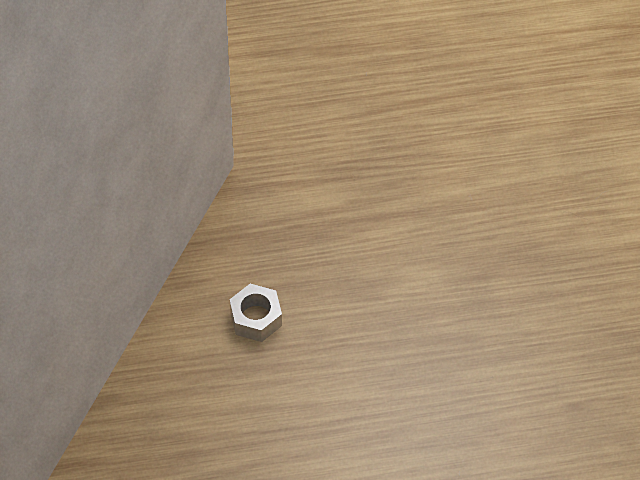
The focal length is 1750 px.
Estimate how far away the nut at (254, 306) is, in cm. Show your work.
Actual size ≈ 4.0 cm
Edges: (249, 284), (262, 341)
Size in pixels = √((262 − 249)² + (341 − 284)²) = 58 px
Depth = focal length × actual size / size in pixels = 1750 × 4.0 / 58 = 120.7 cm
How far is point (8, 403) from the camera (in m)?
1.01
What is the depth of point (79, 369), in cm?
110.6
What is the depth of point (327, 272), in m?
1.21
